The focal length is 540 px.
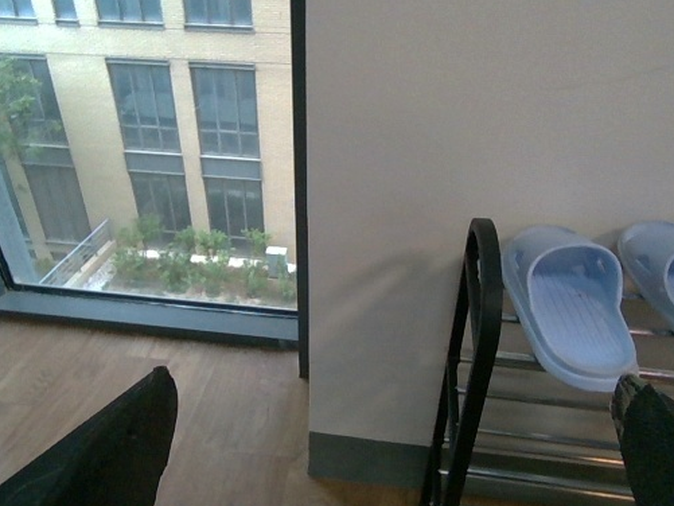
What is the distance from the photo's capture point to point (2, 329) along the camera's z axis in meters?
1.29

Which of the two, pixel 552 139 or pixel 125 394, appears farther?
pixel 552 139

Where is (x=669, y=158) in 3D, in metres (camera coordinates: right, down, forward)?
(0.322, -0.092, 0.516)

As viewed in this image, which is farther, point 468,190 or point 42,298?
point 42,298

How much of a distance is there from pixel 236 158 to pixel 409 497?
2.329 ft

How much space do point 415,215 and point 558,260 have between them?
15.5cm

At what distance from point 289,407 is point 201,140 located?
565 mm

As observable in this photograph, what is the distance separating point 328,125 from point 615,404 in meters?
0.49

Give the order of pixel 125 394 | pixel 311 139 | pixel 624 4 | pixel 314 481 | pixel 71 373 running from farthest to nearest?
pixel 71 373 > pixel 314 481 > pixel 311 139 > pixel 624 4 > pixel 125 394

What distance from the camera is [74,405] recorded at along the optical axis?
1.08m

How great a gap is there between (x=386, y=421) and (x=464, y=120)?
1.393 ft

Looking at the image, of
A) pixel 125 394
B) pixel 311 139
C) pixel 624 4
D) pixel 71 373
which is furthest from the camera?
pixel 71 373

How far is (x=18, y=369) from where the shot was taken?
1.17 m

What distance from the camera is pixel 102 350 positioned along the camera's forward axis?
4.028ft

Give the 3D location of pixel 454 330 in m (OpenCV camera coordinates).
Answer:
(0.139, 0.092, 0.634)

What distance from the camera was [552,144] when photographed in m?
0.53

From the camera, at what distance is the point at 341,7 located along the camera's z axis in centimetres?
50.0

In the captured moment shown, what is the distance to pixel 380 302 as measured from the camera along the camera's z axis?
649mm

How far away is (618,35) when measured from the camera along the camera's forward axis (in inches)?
18.71

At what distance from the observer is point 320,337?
694 millimetres

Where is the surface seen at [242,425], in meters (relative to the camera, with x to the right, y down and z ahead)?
(-0.185, 0.341, 1.045)

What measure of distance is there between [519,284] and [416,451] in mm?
379

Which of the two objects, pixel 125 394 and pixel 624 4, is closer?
pixel 125 394
